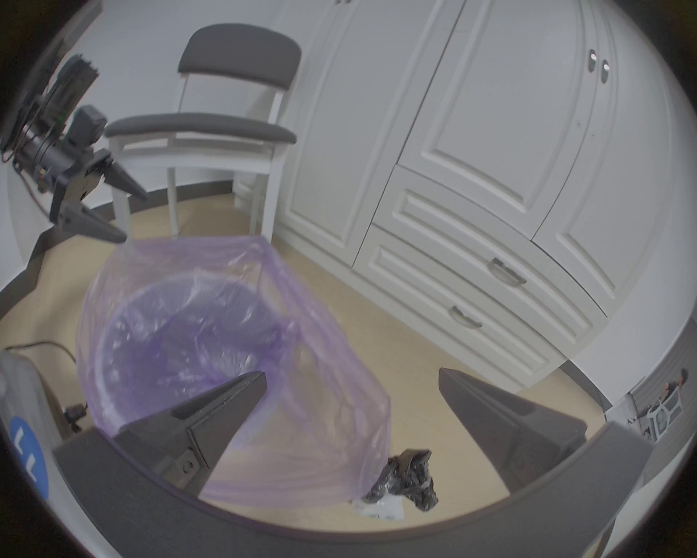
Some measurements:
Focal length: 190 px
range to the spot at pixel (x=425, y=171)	42 cm
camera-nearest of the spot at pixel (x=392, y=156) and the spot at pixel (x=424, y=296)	the spot at pixel (x=392, y=156)
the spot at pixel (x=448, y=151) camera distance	37 cm
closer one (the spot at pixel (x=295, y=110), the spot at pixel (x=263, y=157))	the spot at pixel (x=263, y=157)
